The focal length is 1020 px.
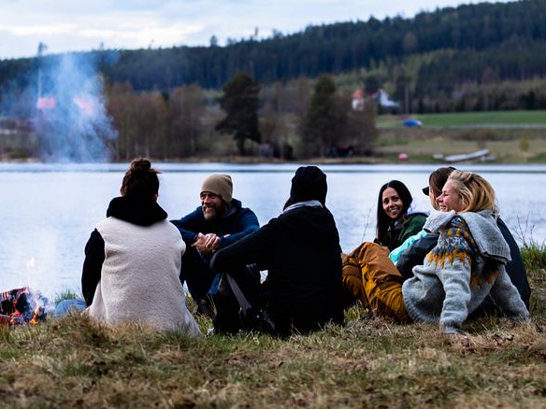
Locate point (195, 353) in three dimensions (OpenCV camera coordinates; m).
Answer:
(-0.47, 0.91, 6.21)

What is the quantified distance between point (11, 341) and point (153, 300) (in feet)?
3.26

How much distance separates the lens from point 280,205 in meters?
32.7

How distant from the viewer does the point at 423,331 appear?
7.20 meters

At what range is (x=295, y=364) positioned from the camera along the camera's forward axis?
598 cm

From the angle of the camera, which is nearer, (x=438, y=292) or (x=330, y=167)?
(x=438, y=292)

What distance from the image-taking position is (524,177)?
182 ft

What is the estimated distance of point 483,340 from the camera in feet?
21.9

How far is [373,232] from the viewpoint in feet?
75.0

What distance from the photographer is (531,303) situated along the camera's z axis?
9.29 metres

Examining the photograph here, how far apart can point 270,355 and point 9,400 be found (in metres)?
1.81

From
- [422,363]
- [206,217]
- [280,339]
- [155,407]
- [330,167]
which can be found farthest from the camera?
[330,167]

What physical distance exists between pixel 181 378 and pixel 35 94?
2811 inches

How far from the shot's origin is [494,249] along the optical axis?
7.21m

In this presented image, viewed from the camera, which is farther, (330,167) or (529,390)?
(330,167)

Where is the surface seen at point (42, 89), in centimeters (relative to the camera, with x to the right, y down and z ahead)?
(-1485, -744, 6524)

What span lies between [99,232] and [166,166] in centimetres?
6946

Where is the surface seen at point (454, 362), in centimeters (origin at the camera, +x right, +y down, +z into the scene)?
(108, 94, 604)

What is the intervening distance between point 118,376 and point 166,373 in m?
0.27

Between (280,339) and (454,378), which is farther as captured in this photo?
(280,339)

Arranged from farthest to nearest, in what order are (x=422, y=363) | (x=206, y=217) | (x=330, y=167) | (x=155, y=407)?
(x=330, y=167)
(x=206, y=217)
(x=422, y=363)
(x=155, y=407)

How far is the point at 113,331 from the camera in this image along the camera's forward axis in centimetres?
645

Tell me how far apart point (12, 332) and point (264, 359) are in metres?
1.83
